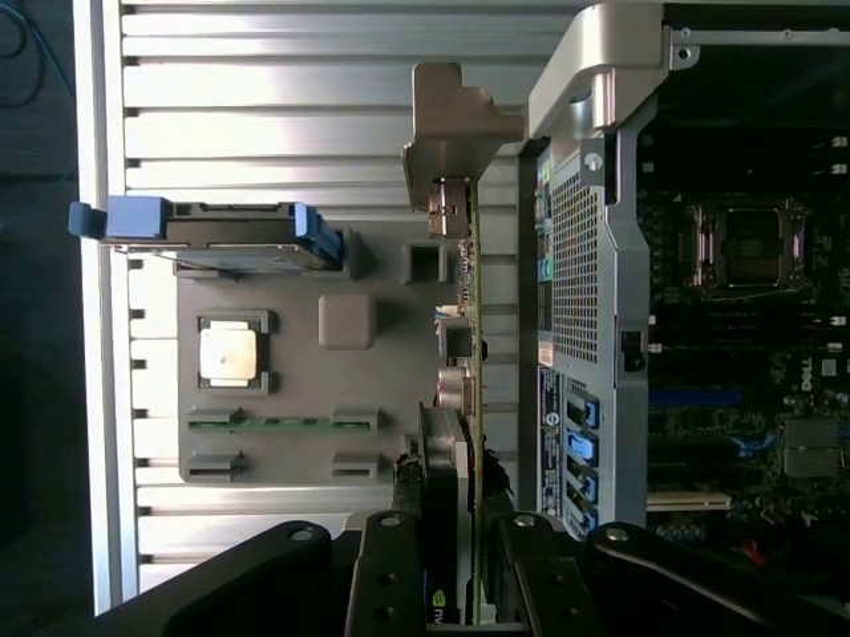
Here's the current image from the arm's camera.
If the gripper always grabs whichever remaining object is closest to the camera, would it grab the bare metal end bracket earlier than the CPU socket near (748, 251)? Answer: yes
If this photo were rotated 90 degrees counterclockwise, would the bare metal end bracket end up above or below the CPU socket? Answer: below
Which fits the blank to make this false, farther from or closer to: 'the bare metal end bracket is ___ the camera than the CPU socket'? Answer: farther from
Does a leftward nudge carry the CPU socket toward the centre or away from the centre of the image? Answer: toward the centre
